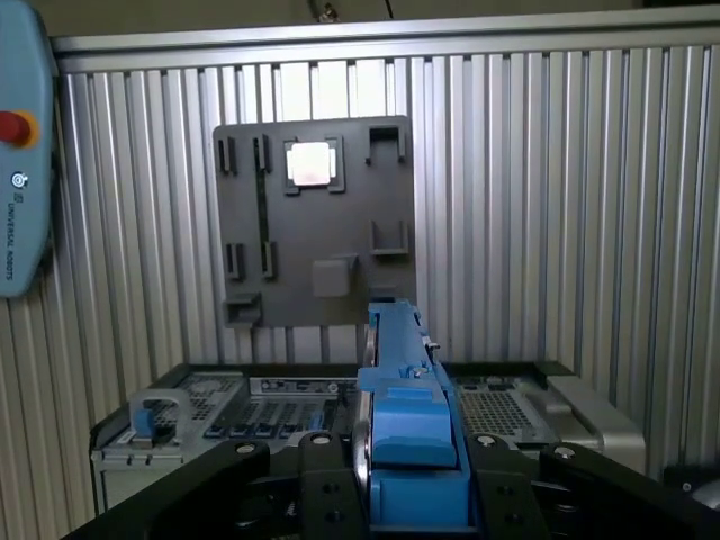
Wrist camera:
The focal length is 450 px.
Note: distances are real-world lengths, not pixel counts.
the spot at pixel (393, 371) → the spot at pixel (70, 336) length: 48.9 centimeters.
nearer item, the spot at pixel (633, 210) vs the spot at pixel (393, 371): The spot at pixel (393, 371).
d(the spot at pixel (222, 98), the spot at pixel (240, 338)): 25.6 centimeters.
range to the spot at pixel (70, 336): 49.6 centimeters.
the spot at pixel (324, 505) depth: 8.7 centimeters.
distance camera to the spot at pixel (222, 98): 46.3 centimeters.
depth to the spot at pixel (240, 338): 49.1 centimeters.
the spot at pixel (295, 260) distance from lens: 47.4 centimeters.
